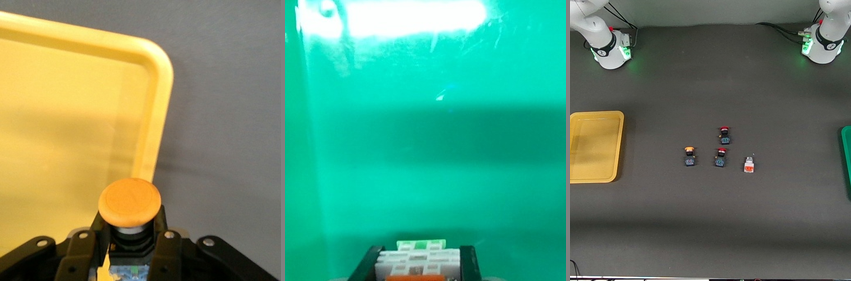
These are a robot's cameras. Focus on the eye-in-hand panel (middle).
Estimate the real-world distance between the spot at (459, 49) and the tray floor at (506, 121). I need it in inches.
1.6 inches.
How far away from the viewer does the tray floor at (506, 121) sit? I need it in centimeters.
15.8 centimeters.
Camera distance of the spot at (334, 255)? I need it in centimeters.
18.2 centimeters.
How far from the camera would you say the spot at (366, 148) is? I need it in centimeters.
16.8 centimeters.
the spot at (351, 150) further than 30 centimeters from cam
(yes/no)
No.
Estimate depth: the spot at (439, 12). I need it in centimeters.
15.1 centimeters.
